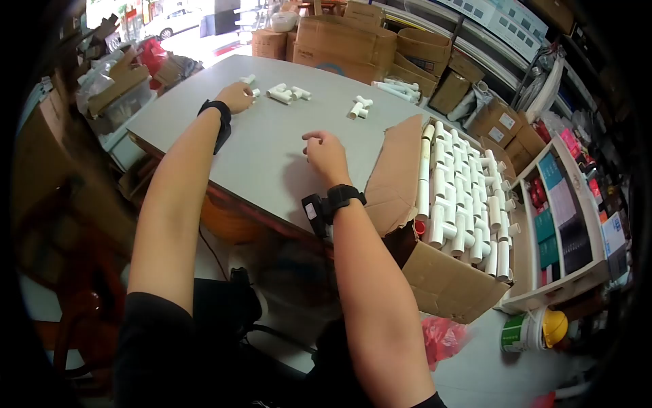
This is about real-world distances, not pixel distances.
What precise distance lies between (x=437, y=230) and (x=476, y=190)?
0.578 ft

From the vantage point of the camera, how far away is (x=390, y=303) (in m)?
0.201

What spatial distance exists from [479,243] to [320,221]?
11.09 inches

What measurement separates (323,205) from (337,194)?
3.8 centimetres

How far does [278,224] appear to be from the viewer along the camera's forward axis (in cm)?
37.7

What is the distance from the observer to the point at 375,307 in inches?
7.89

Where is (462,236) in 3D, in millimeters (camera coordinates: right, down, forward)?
(222, 53, 290)

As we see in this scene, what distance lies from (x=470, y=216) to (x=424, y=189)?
0.107 meters

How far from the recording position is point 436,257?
0.893 feet

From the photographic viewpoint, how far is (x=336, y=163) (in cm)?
33.0

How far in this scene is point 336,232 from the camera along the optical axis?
285 mm

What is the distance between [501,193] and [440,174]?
7.00 inches

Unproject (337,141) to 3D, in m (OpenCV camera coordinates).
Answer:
(0.018, -0.110, 0.358)

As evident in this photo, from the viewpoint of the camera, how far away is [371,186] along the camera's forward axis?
41.8 cm

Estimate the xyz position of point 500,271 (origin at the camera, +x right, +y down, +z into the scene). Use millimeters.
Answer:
(304, 117, 256)

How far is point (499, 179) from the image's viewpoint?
376mm

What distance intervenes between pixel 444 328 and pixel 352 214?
3.026 ft

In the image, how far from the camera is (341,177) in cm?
31.0
